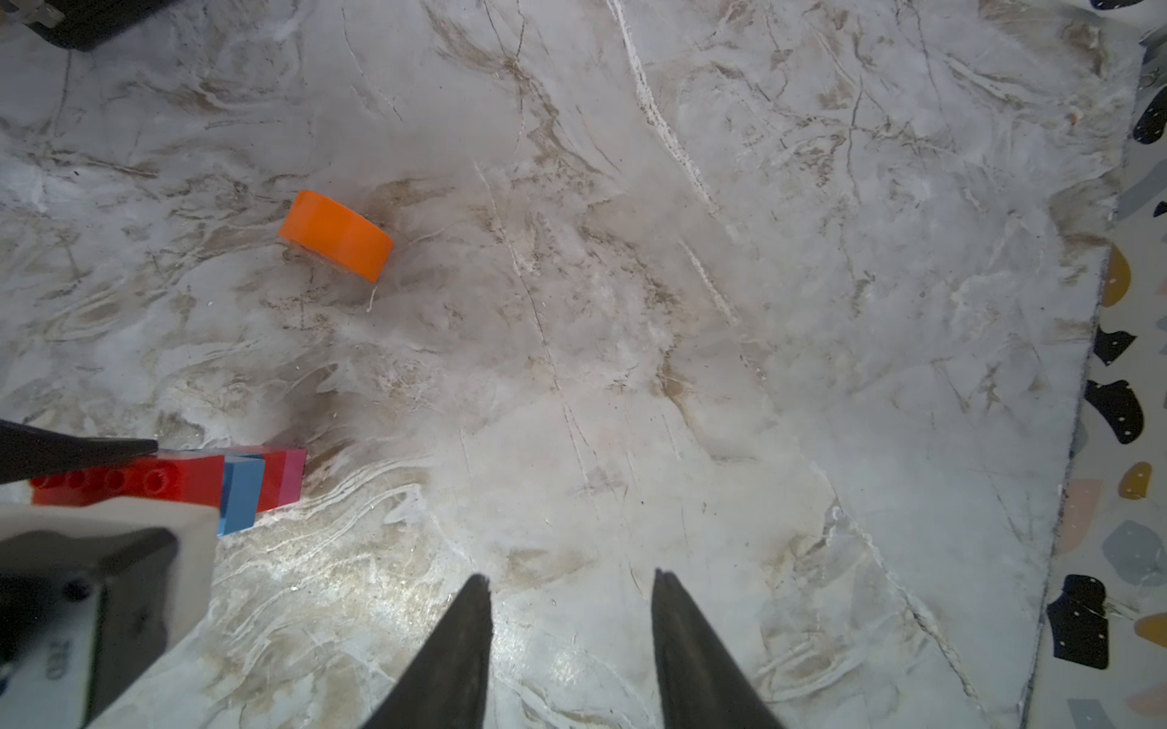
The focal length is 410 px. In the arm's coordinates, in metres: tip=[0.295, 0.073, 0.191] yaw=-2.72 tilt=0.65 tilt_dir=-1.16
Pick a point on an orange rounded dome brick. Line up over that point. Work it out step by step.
Orange rounded dome brick: pixel (322, 223)
Where the gripper would land: (575, 496)
Gap right in the picture ≈ -0.158 m
Gap up in the picture ≈ 0.156 m
Picture right, in the arm's axes = (cos(yaw), sin(yaw)) = (cos(-2.72), sin(-2.72)) = (-0.912, -0.409)
Picture up, in the arm's axes = (-sin(yaw), cos(yaw)) = (0.409, -0.912)
Move = gap right * picture right + gap up * picture up = -0.158 * (-0.912, -0.409) + 0.156 * (0.409, -0.912) = (0.208, -0.078) m
New position = tip + move = (0.295, 0.073) + (0.208, -0.078) = (0.503, -0.005) m
Length of the move = sqrt(0.208^2 + (-0.078)^2) = 0.222 m
Already lined up (within 0.02 m)? 0.222 >= 0.02, so no
